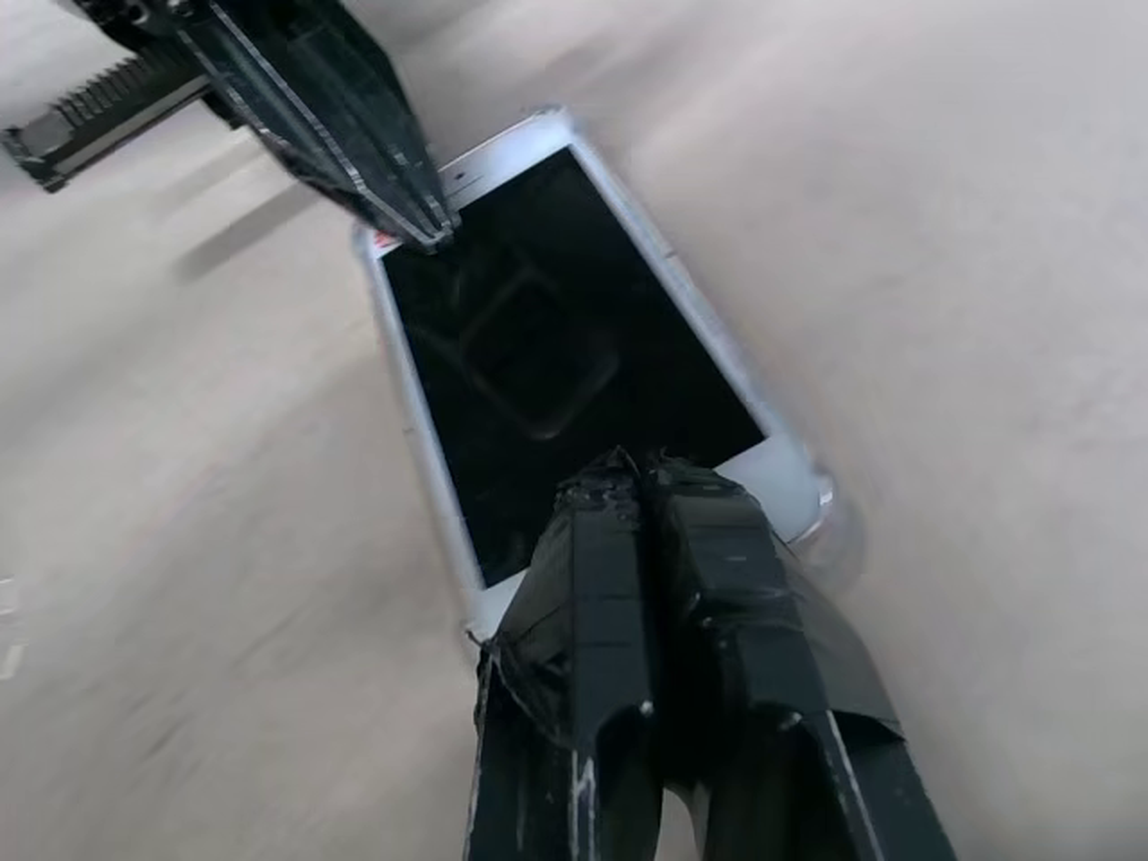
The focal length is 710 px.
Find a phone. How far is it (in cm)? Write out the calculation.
Position in the image: (556, 339)
Endpoints: (407, 408), (712, 314)
Apparent size = √((712 - 407)² + (408 - 314)²) = 319 px
True size ≈ 6.0 cm
Depth = focal length · true size / apparent size = 710 · 6.0 / 319 = 13.4 cm
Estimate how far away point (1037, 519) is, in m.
0.099
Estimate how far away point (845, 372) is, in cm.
11.7
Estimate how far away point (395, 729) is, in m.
0.105
